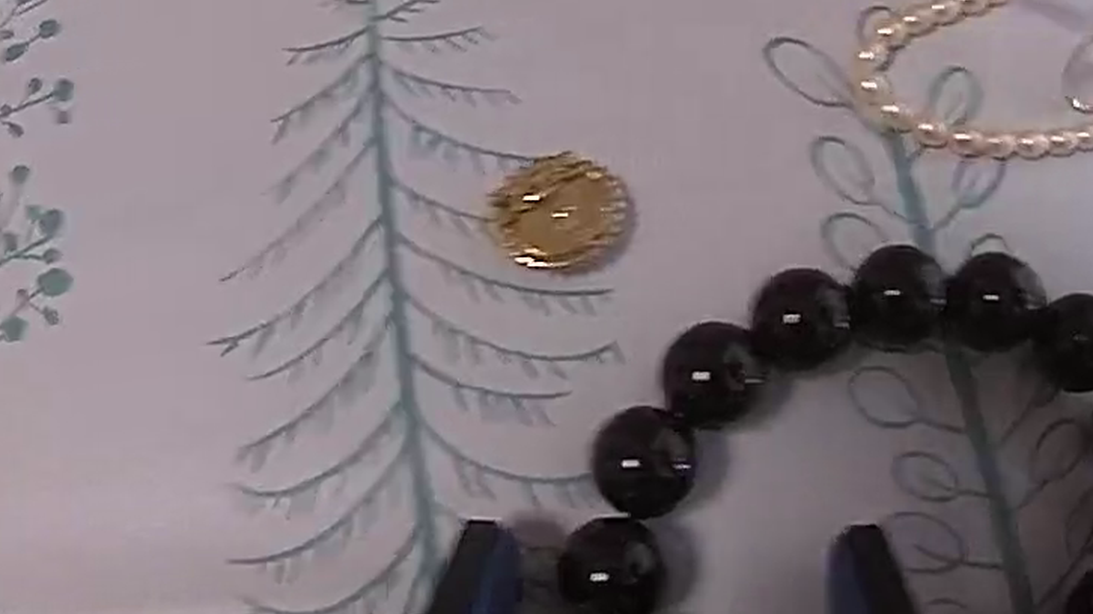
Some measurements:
The gold round pendant located at (559,209) has a width of 2.2 centimeters.
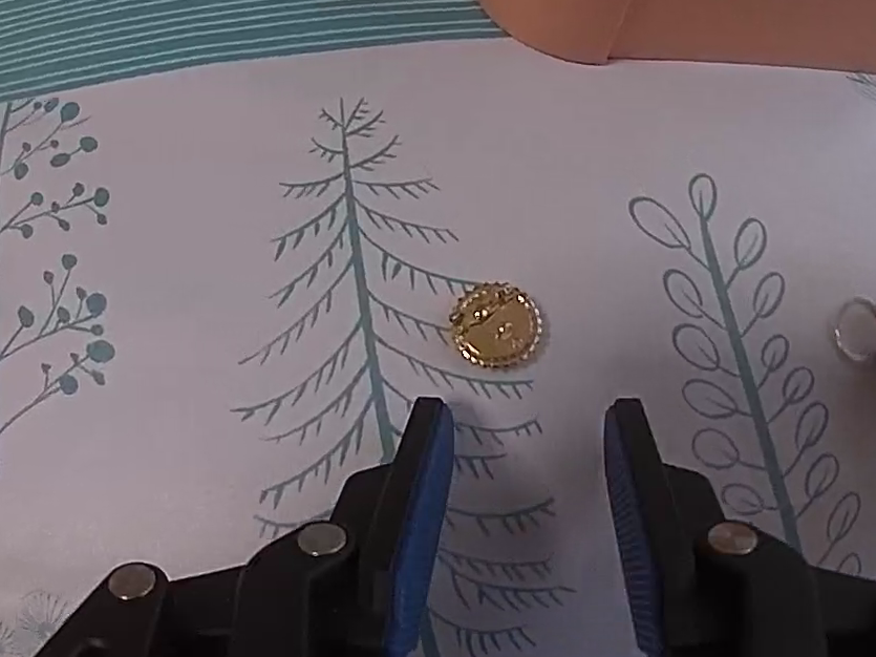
The gold round brooch located at (498,325) has a width of 2.0 centimeters.
